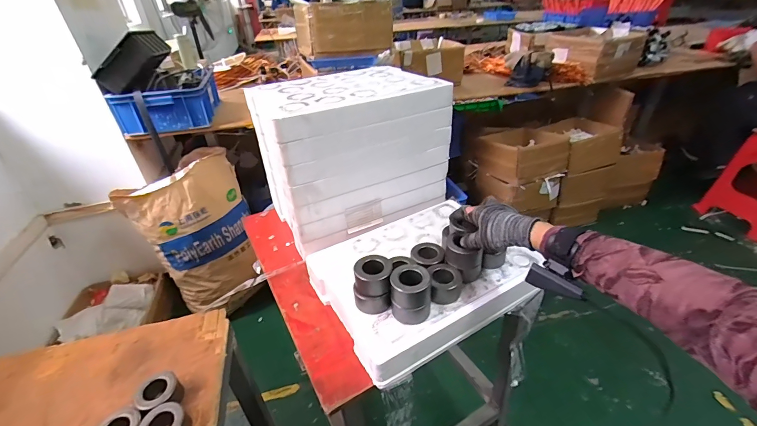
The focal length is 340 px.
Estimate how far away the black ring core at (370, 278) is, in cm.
54.4
